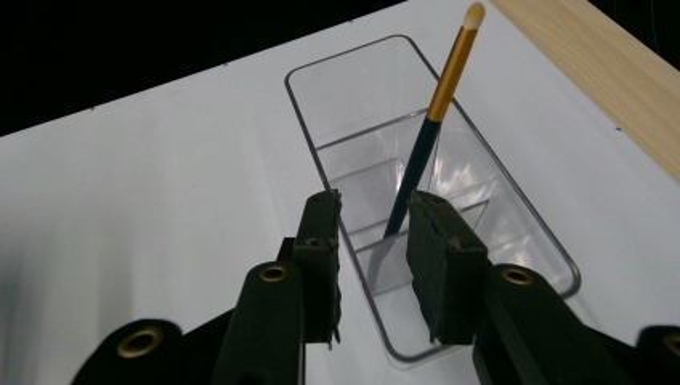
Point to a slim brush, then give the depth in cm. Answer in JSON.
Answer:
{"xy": [429, 140], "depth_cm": 14.8}

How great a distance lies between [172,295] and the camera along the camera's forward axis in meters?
0.219

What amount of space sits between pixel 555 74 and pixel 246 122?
0.818ft

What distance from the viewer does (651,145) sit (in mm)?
262

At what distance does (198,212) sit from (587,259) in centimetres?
25.1

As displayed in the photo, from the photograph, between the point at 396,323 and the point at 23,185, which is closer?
the point at 396,323

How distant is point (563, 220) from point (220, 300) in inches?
8.61

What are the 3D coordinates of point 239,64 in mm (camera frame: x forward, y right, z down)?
(316, -90, -117)

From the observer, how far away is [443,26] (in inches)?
12.24

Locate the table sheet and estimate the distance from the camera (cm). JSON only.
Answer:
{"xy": [161, 201], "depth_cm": 25.4}

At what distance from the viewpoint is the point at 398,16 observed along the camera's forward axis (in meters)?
0.324

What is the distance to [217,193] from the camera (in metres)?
0.253

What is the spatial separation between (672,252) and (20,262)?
0.419m

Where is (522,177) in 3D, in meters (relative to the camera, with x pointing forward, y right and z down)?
(0.234, 0.124, -0.011)

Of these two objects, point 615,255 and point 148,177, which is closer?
point 615,255

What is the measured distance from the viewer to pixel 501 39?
0.297 metres

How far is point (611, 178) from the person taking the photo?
8.88 inches

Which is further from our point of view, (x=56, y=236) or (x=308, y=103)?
(x=56, y=236)

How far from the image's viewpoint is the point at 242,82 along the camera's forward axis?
305 mm

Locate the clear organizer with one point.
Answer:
(514, 201)
